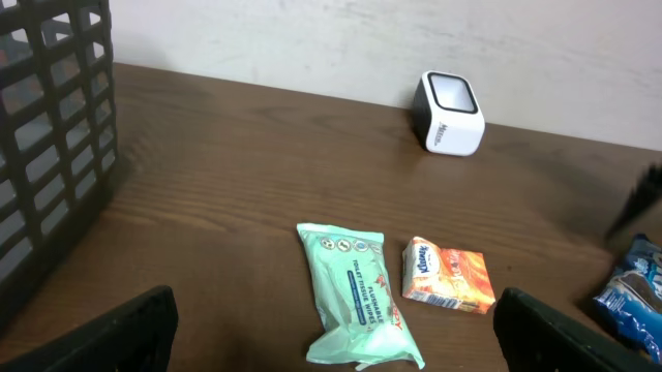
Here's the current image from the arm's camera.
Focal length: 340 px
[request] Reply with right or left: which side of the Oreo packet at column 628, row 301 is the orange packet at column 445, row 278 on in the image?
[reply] Left.
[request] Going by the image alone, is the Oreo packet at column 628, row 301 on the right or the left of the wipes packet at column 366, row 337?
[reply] Right.
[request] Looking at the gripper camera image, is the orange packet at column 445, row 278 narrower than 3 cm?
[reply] No.
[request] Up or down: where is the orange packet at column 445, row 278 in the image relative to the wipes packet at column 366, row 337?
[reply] Up.
